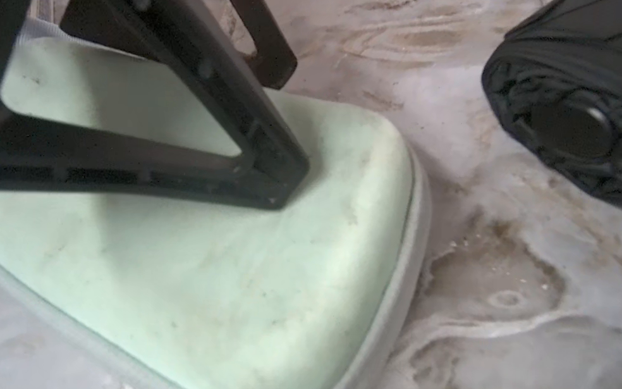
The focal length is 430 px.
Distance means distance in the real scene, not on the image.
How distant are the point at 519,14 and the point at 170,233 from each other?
15.7cm

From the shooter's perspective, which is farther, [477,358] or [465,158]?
[465,158]

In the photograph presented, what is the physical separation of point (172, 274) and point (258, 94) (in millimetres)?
43

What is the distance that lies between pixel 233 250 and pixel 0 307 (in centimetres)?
12.1

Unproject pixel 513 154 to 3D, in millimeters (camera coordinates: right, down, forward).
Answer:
(67, -12, 140)

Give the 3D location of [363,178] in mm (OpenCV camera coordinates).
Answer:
(12, -3, 100)

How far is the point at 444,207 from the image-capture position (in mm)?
136

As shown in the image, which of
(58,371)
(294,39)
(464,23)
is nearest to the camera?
(58,371)

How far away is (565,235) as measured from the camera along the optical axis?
0.121 m

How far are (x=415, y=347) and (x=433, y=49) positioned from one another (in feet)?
0.376

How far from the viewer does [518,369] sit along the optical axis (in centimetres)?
10.6

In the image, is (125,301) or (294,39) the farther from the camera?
(294,39)

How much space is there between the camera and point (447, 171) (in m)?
0.143

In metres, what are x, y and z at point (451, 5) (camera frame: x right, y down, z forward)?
(0.061, -0.076, 0.188)

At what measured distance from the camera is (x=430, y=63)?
172 millimetres

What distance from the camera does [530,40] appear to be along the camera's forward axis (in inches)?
4.72

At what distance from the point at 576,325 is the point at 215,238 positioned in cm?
9.5

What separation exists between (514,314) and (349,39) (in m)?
0.129

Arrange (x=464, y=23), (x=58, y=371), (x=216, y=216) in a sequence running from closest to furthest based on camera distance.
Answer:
(x=216, y=216), (x=58, y=371), (x=464, y=23)

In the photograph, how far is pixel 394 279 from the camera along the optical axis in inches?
3.62

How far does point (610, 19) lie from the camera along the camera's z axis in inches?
4.41

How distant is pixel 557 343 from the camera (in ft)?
0.349

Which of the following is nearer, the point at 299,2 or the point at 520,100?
the point at 520,100
